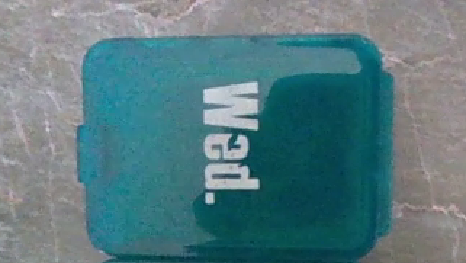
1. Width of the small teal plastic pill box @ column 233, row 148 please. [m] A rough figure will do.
0.03 m.
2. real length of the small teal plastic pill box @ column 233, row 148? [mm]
41 mm.
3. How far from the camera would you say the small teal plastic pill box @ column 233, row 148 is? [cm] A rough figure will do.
7 cm.
